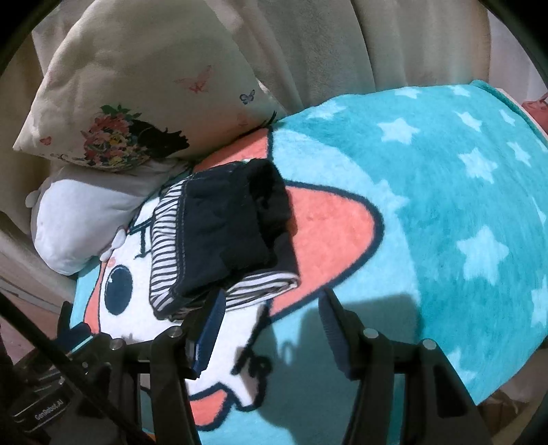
<question>camera to the spot at pixel 399,123 longer than camera to the spot at pixel 414,261?</question>
<answer>yes</answer>
<question>Is the spot at pixel 271,94 farther from the camera than the spot at pixel 208,274, or is it the other way around?</question>
<answer>spot at pixel 271,94</answer>
<question>camera to the spot at pixel 278,290 distance pls
I need it in centimeters. A rough figure will do. Just the number.</question>
<answer>17</answer>
